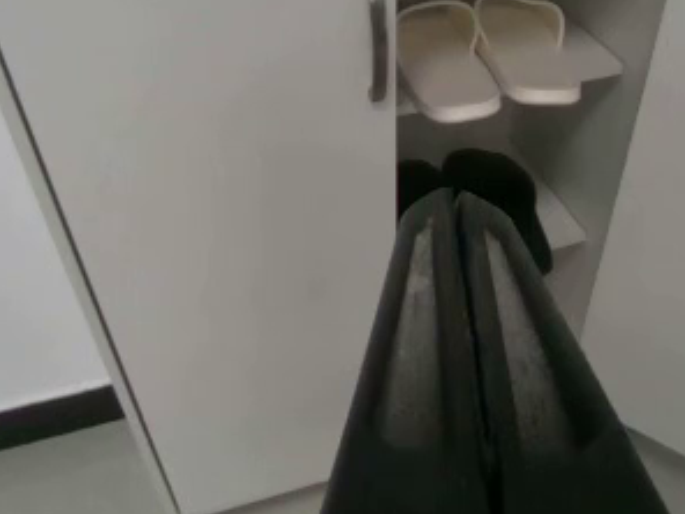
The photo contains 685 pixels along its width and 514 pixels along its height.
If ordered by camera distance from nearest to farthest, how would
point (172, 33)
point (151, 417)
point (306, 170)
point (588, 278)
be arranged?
point (172, 33) → point (306, 170) → point (151, 417) → point (588, 278)

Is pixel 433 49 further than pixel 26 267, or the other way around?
pixel 26 267

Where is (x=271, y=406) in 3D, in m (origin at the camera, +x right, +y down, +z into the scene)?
(-0.067, 0.144, 0.746)

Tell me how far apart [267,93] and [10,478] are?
78.4cm

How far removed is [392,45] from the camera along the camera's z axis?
52.0 cm

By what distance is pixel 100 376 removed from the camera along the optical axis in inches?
41.72

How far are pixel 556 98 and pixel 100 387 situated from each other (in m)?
0.74

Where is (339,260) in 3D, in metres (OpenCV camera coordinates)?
(-0.002, 0.002, 0.644)

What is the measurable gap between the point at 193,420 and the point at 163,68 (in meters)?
0.36

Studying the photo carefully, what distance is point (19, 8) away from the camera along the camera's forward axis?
0.43 metres

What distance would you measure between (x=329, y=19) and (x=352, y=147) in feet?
0.34

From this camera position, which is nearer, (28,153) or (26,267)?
(28,153)

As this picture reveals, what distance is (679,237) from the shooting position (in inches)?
27.50

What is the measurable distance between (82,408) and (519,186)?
2.190 feet

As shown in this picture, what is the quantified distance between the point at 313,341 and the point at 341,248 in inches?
4.38

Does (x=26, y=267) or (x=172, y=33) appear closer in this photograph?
(x=172, y=33)

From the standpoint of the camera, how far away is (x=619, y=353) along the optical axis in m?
0.83

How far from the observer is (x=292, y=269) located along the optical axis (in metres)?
0.63

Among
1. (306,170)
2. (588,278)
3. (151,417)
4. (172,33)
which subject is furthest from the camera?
(588,278)

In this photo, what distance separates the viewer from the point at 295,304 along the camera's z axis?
2.173 feet

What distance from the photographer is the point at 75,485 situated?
104.6 cm

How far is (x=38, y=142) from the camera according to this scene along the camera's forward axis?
0.49 m

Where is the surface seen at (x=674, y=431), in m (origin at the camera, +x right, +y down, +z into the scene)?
(0.381, 0.200, 0.850)
